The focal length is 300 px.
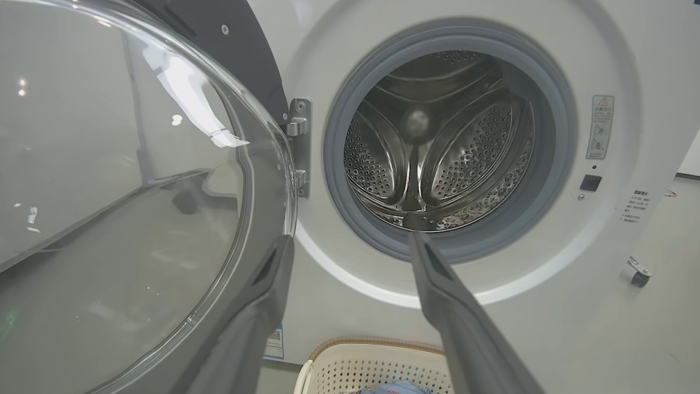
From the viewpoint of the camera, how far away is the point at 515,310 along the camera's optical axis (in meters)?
0.46

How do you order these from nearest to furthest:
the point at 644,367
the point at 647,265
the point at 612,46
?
the point at 612,46
the point at 644,367
the point at 647,265

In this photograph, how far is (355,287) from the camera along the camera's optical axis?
47.5 cm

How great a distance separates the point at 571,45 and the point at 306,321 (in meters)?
0.53

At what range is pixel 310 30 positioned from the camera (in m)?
0.33

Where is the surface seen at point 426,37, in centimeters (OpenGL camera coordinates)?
(8.8, 18.3, -34.6)

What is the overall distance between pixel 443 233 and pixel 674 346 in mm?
821

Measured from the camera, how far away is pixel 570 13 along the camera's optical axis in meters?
0.32

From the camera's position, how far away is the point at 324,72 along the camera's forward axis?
37.6 centimetres

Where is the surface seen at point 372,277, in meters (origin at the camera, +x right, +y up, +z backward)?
(0.036, -0.132, -0.483)

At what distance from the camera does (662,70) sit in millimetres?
318

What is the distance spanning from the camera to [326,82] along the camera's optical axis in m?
0.38

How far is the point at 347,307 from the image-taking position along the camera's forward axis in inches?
19.16

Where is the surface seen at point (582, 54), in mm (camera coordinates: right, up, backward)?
(260, 160, -332)

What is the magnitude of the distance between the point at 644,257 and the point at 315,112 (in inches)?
59.00

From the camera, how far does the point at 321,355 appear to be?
1.542ft

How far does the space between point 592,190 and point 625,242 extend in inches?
3.61

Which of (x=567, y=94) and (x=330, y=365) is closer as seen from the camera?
(x=567, y=94)

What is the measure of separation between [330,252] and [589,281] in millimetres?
387

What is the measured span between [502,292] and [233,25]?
490 millimetres

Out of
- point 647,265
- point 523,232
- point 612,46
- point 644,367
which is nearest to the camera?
point 612,46

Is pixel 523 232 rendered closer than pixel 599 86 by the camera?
No

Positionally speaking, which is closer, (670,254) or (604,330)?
(604,330)
